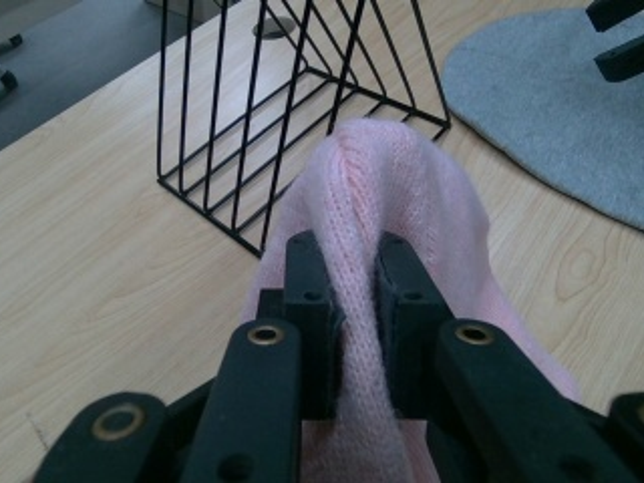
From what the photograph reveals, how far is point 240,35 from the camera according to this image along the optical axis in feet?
1.61

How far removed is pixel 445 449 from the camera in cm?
7.2

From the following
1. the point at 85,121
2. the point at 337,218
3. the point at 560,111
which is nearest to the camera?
the point at 337,218

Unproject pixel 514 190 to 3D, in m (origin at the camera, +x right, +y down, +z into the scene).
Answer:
(0.139, -0.037, 0.324)

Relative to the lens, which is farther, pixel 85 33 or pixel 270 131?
pixel 85 33

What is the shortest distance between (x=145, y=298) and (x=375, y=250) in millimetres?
241

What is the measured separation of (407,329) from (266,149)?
313mm

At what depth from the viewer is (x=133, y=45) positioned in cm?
165.1

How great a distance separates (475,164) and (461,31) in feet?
0.63

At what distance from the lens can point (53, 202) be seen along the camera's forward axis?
35.9cm

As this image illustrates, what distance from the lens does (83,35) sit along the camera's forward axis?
1.73 metres

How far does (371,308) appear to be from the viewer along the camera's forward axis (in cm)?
9.0

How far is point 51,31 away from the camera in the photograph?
176.9 cm

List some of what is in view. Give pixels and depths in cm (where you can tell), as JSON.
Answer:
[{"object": "grey beanie", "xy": [578, 121], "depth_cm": 35.5}, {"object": "black wire rack", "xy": [294, 111]}, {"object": "pink beanie", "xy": [397, 190], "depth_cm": 11.6}]

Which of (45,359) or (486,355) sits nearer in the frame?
(486,355)

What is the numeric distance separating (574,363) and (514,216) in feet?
0.35

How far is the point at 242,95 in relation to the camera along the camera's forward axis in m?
0.42

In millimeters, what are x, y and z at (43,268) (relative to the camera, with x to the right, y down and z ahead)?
(-210, 20, 318)
